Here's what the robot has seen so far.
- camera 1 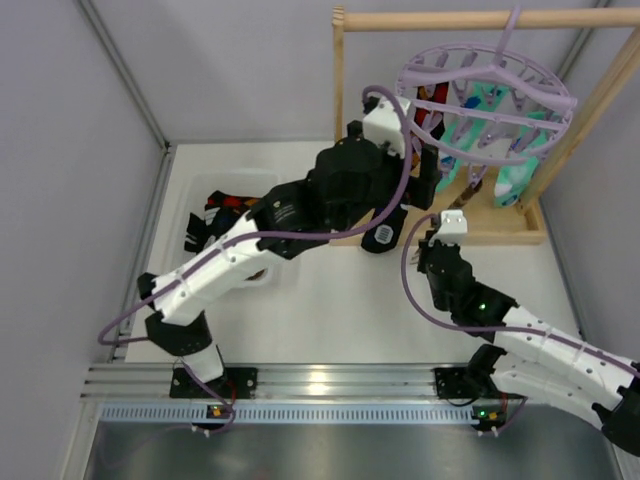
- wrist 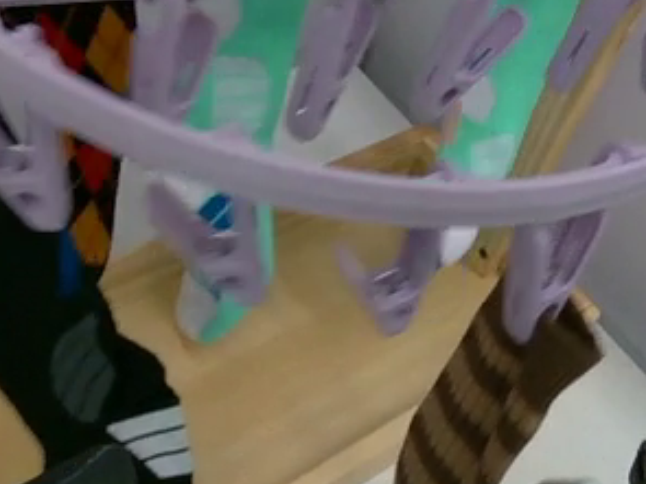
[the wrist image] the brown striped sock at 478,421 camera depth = 0.290 m.
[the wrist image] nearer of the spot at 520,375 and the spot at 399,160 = The spot at 520,375.
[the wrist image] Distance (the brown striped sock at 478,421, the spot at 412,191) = 0.108 m.
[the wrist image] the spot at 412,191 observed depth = 0.218 m.
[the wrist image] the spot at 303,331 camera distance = 0.689 m.
